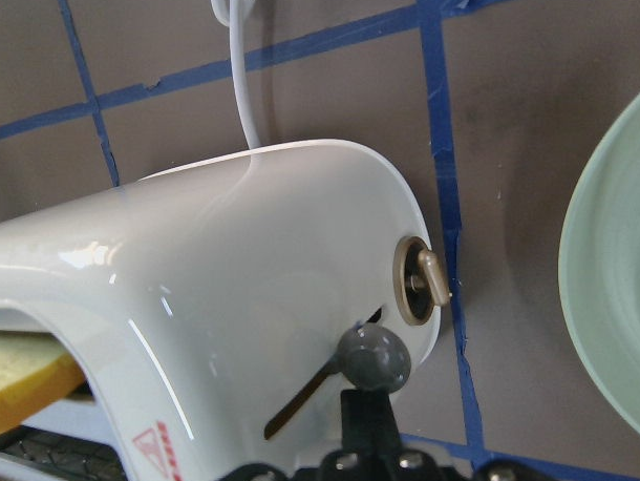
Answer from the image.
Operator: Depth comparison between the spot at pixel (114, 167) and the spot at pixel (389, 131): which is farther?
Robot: spot at pixel (114, 167)
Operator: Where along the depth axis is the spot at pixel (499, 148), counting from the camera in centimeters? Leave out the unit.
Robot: 21.7
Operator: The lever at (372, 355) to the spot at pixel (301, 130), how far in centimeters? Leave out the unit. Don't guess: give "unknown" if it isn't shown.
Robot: 14.9
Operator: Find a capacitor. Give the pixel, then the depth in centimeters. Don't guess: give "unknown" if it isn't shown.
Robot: unknown
